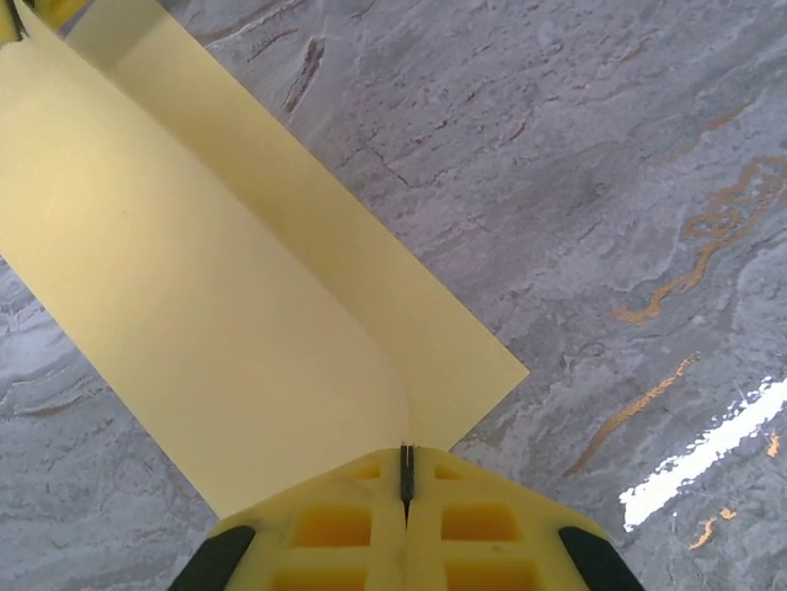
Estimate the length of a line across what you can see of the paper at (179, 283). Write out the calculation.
Actual size ≈ 9.8 cm
Opposite edges: (96, 367), (309, 154)
Size in the image = √((309 - 96)² + (367 - 154)²) = 301 px
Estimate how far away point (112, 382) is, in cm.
15.4
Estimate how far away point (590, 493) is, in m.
0.119
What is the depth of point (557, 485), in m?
0.121
